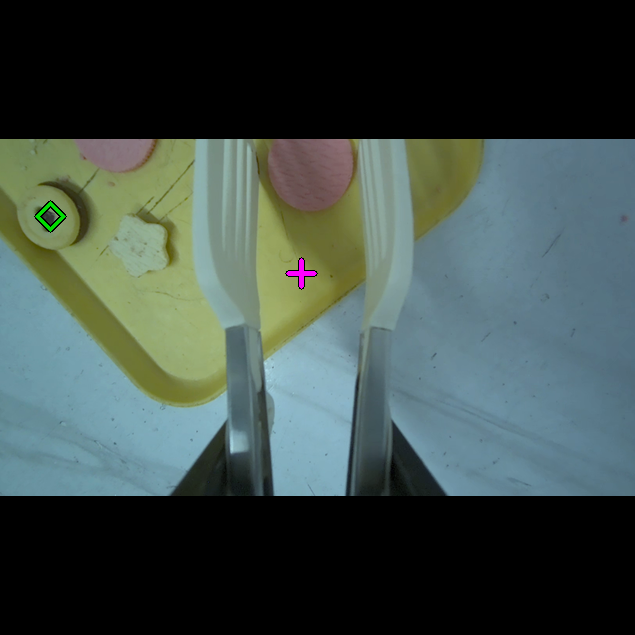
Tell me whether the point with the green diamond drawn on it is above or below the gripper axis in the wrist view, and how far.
55 mm up.
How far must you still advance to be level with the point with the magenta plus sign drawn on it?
Around 71 mm.
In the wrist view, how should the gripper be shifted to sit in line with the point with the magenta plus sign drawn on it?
5 mm left, 26 mm up.
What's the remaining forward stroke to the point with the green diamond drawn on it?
Around 72 mm.
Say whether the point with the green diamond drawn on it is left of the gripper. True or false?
True.
